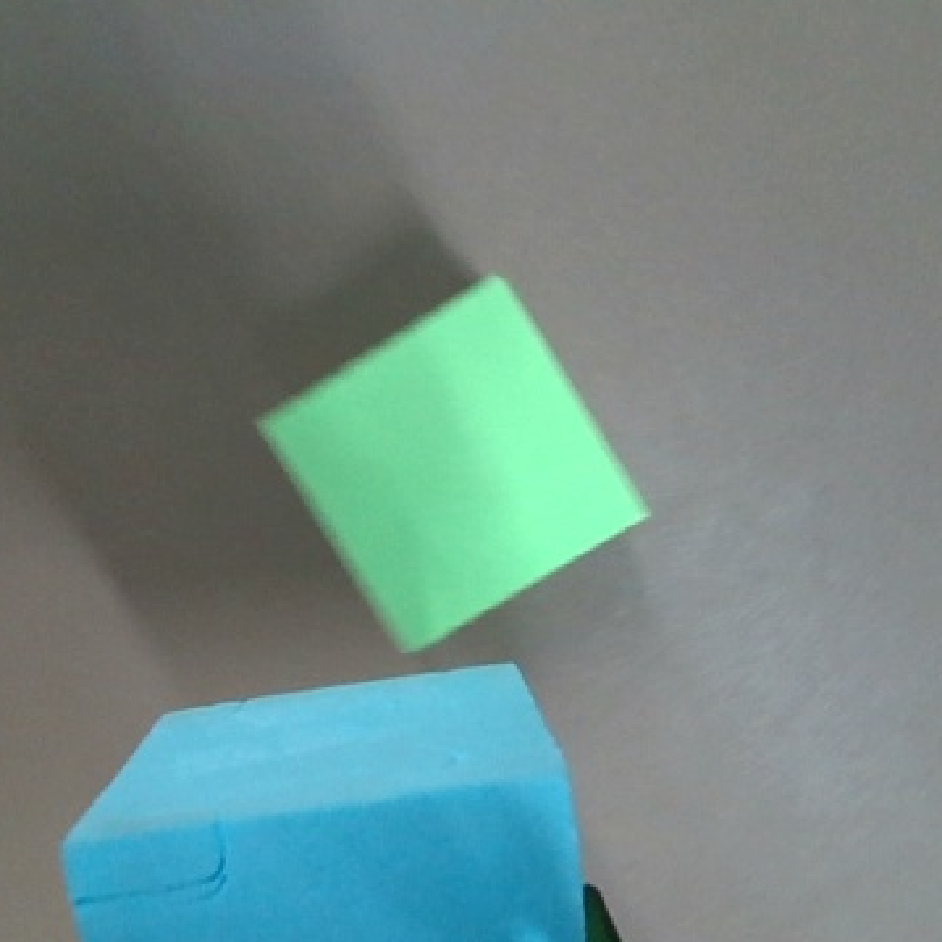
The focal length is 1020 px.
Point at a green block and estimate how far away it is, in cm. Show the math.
Location: (452, 463)
Edges: (332, 541), (575, 391)
Apparent size = √((575 - 332)² + (541 - 391)²) = 286 px
Actual size ≈ 6.0 cm
Distance from the camera = focal length × actual size / apparent size = 1020 × 6.0 / 286 = 21.4 cm
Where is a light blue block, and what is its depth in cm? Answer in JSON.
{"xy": [329, 877], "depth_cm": 11.5}
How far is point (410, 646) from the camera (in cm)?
22.0
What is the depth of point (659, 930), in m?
0.295
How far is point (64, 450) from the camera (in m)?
0.279
